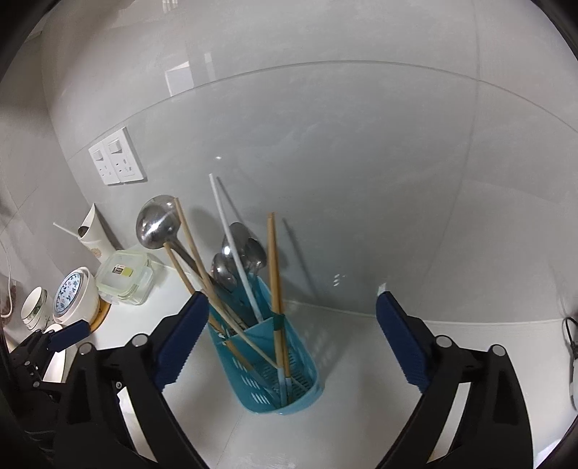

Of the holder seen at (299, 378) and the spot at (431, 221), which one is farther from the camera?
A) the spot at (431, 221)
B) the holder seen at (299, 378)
B)
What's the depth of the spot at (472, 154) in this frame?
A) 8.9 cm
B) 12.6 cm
B)
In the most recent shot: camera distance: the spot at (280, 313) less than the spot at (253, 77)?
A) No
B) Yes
A)
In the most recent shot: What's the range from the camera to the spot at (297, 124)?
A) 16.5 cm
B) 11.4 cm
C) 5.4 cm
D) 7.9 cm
A)
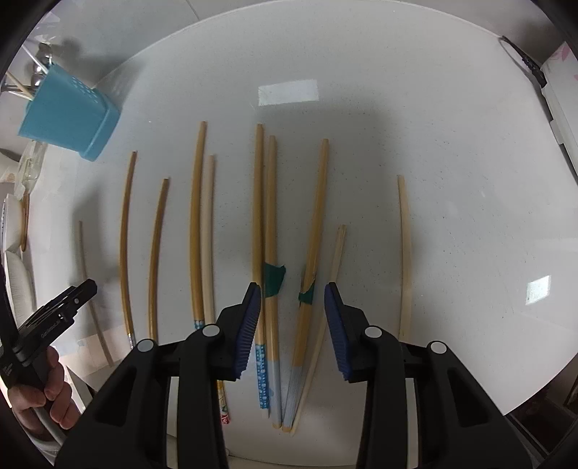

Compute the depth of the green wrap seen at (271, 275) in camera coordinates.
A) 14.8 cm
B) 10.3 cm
A)
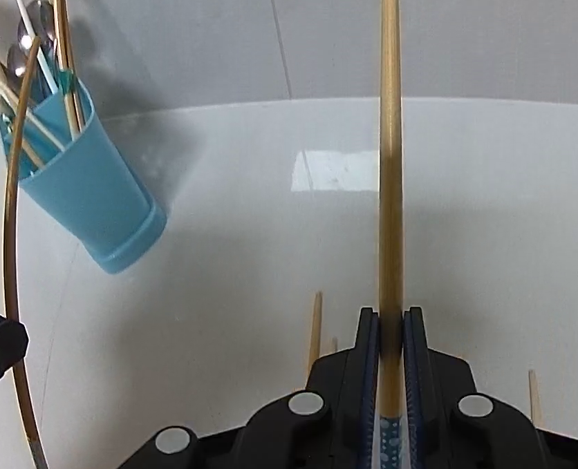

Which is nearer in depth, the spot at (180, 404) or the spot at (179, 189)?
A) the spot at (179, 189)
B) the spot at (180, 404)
B)
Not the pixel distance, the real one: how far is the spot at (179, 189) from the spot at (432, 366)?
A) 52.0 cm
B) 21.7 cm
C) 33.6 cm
C)
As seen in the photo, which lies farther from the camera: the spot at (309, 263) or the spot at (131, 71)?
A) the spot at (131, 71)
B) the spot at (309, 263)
A)
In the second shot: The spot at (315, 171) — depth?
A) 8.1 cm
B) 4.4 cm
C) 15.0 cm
C)
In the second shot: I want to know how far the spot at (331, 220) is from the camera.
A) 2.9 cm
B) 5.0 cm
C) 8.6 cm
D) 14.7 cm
D)
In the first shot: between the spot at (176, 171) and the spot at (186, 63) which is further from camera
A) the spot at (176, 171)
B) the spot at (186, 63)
A)
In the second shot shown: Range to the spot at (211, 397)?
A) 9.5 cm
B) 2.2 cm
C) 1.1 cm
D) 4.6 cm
D)
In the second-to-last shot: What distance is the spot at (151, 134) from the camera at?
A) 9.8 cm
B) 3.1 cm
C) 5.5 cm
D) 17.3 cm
D)
